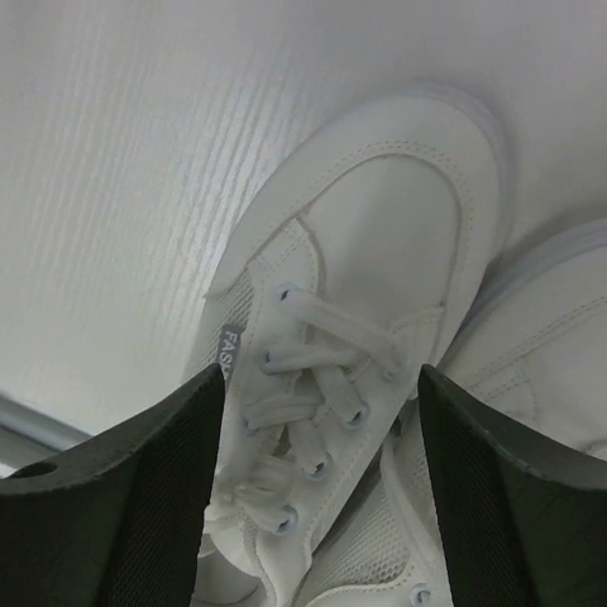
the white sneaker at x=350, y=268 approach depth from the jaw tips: 24 millimetres
